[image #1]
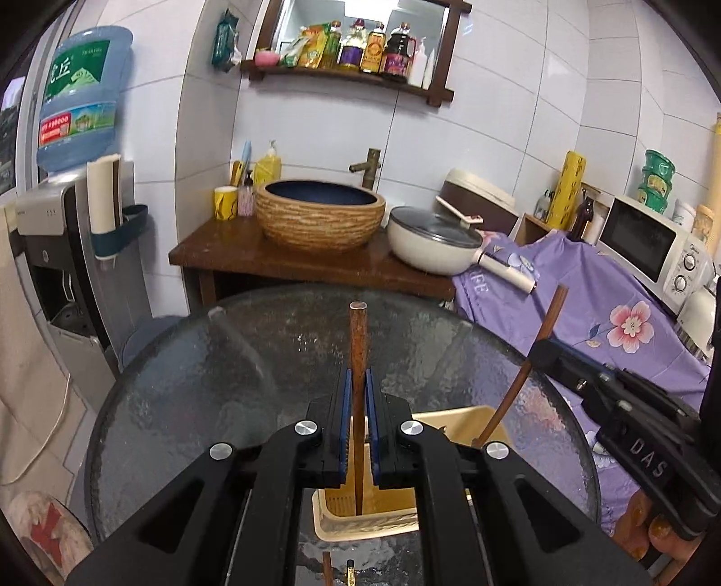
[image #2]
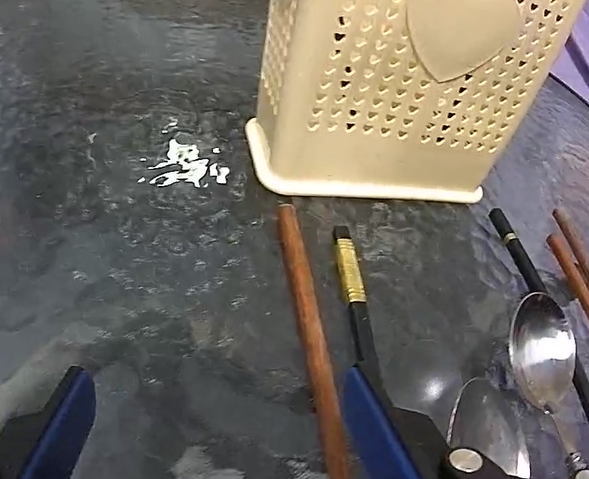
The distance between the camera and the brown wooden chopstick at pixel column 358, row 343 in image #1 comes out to 111 mm.
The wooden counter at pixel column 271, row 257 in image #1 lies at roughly 667 mm from the camera.
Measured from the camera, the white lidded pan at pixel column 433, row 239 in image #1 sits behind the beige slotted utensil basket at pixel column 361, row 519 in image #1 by 544 mm.
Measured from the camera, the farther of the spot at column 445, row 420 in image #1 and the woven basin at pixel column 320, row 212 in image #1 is the woven basin at pixel column 320, row 212 in image #1.
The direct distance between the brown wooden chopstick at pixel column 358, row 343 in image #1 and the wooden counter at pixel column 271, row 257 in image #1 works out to 614 mm.
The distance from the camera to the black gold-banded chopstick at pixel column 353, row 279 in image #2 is 182 mm.
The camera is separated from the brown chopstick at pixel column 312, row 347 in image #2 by 160 mm.
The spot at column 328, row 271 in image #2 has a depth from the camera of 192 mm.
